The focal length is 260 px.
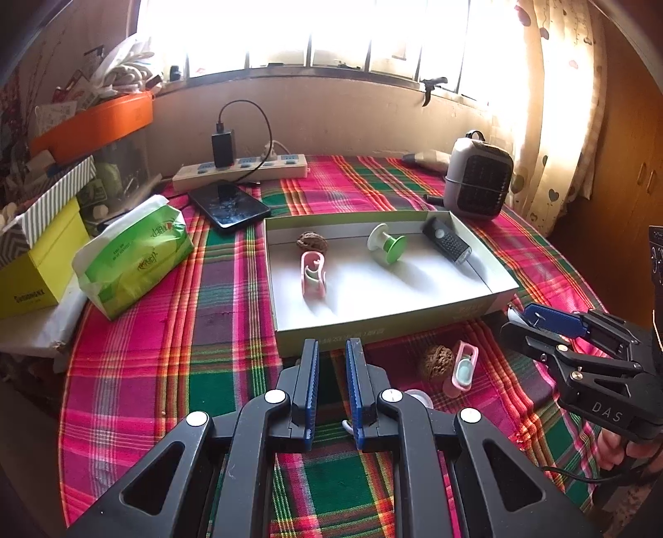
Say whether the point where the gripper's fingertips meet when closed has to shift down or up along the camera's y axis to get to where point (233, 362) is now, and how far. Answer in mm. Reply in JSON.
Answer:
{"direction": "down", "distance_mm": 28}

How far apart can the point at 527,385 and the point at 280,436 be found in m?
0.231

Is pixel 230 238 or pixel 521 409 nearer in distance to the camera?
pixel 521 409

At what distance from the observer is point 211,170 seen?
1.306ft

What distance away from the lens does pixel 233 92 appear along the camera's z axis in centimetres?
41.9

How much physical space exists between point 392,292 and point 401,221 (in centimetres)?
10.8

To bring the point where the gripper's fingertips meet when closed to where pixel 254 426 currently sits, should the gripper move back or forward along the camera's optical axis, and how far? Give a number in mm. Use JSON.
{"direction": "back", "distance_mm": 68}

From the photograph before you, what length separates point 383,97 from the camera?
0.496 metres

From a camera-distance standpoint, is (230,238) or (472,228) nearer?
(230,238)

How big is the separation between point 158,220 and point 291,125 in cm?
41.7

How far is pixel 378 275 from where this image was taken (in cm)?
25.9

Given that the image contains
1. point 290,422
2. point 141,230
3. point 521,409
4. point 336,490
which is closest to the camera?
point 290,422

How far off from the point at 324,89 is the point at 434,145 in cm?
34.2

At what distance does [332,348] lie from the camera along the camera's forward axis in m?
0.191

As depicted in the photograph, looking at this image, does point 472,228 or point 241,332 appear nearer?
point 241,332

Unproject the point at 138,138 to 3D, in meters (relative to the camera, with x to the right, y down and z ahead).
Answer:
(-0.409, -0.304, 0.359)

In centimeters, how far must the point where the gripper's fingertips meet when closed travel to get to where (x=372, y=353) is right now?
7.6

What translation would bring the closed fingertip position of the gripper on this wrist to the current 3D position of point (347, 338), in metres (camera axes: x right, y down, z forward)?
(0.012, 0.007, 0.054)

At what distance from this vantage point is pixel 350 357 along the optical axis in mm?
105

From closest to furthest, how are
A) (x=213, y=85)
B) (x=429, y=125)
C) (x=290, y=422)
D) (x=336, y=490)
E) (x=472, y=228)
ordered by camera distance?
1. (x=290, y=422)
2. (x=336, y=490)
3. (x=472, y=228)
4. (x=213, y=85)
5. (x=429, y=125)

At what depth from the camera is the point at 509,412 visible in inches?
6.08

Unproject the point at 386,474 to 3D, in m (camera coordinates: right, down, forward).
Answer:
(0.036, 0.125, 0.128)

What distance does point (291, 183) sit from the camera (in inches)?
16.28

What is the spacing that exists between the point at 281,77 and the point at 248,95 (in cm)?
8.4

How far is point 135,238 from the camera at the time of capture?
211mm

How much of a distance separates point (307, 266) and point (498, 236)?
0.328m

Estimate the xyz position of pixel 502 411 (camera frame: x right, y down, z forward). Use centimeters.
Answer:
(14.1, 10.7, 15.6)
